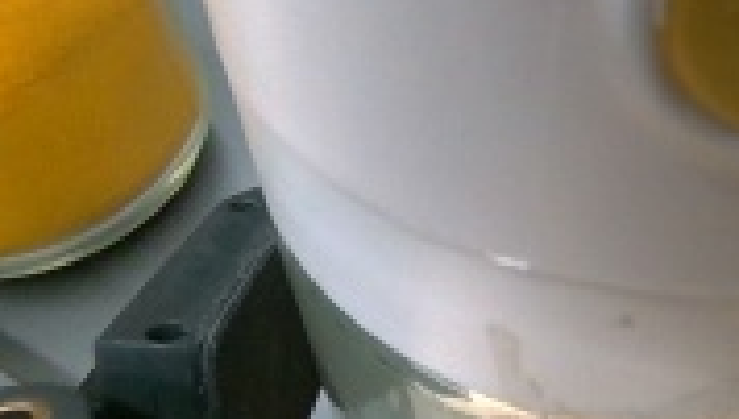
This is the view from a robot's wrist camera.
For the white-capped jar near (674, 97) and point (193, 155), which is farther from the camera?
point (193, 155)
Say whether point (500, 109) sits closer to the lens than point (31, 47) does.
yes
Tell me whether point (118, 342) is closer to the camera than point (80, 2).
yes
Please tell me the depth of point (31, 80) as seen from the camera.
roughly 14.2 cm
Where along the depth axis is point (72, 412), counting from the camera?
roughly 6.8 cm
